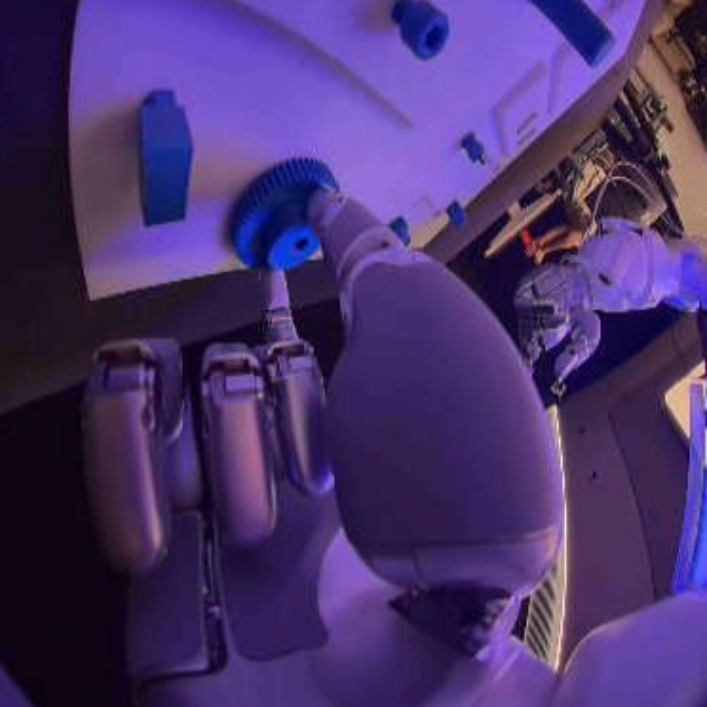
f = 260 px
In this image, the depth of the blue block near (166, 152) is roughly 39 millimeters.
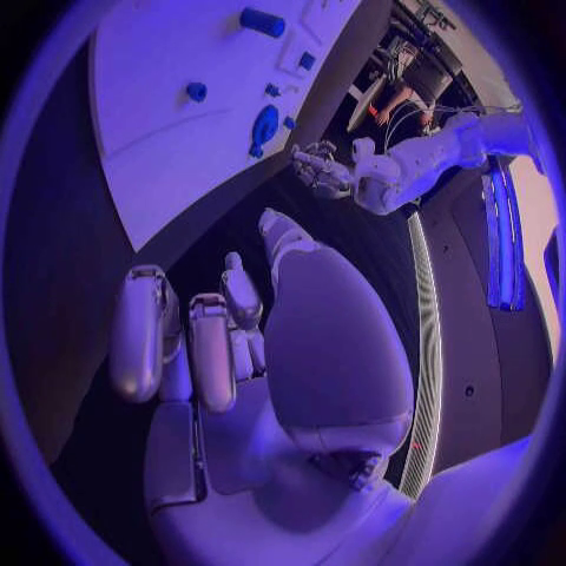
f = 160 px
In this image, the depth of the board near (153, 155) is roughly 106 millimeters.
